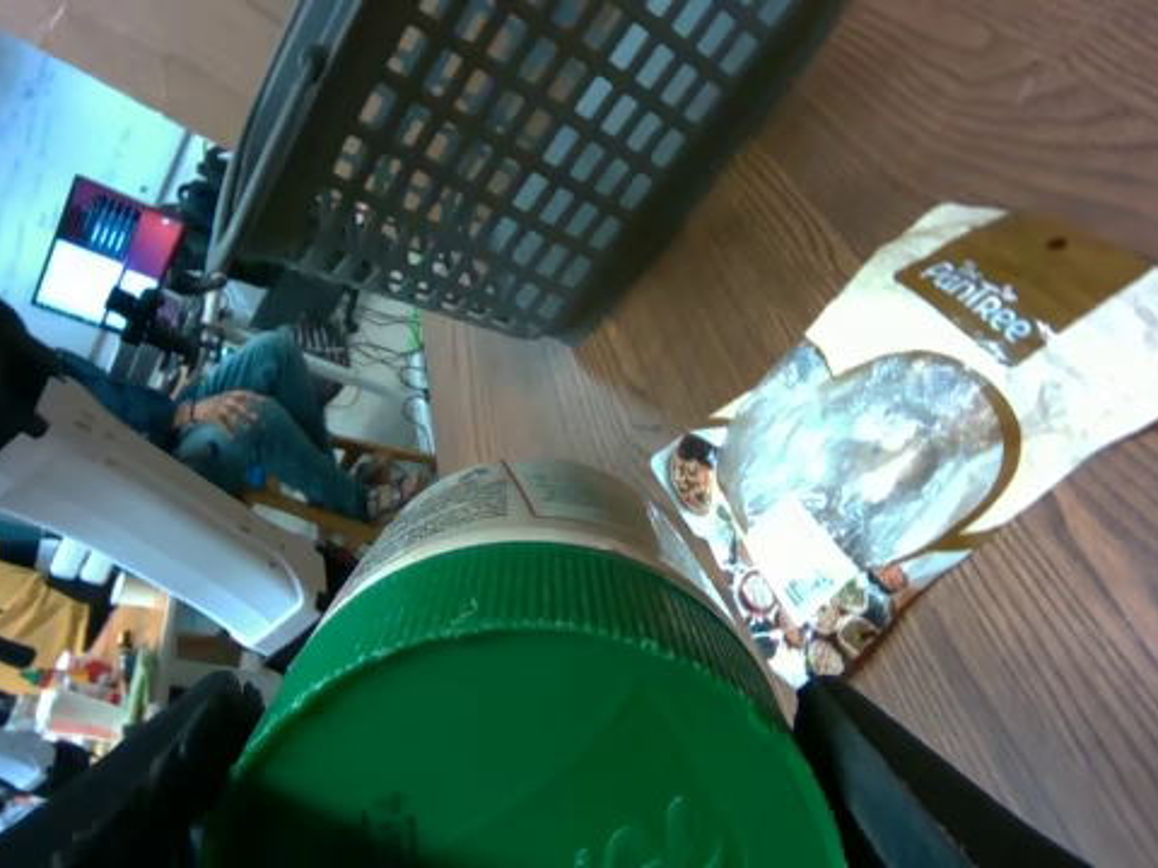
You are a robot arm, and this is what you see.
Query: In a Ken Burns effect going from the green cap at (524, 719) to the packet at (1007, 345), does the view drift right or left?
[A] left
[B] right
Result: B
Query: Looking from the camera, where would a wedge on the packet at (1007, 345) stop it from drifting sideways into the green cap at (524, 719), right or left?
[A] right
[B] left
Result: B
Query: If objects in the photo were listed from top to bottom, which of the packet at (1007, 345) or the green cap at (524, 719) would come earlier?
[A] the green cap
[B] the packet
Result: B
